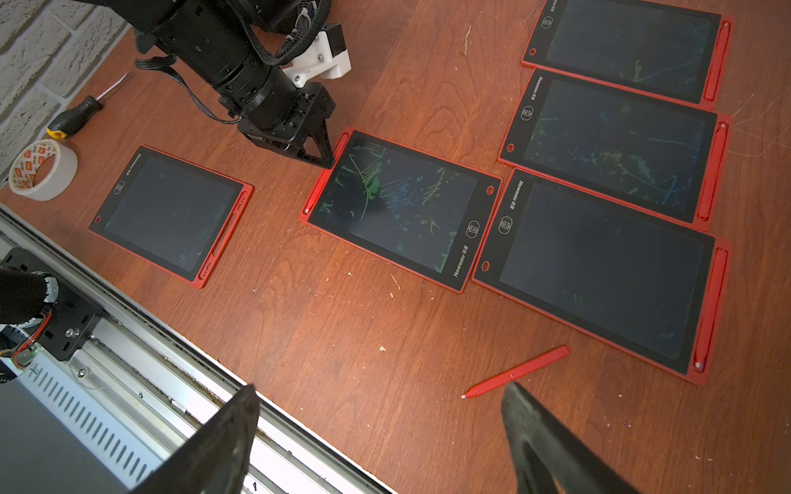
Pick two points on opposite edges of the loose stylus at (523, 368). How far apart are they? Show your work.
True span ≈ 11.8 cm
Edge pixels: (462, 397), (569, 348)
Span in the image = sqrt((569 - 462)^2 + (397 - 348)^2) = 118 px
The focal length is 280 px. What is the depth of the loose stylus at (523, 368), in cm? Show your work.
Depth = focal length * true span / span in the image = 280 * 11.8 / 118 = 28.0 cm
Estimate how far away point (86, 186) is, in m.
0.415
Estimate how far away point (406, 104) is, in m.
0.378
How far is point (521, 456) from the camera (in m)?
0.086
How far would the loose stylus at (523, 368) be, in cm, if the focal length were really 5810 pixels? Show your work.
Depth = focal length * true span / span in the image = 5810 * 11.8 / 118 = 581.0 cm
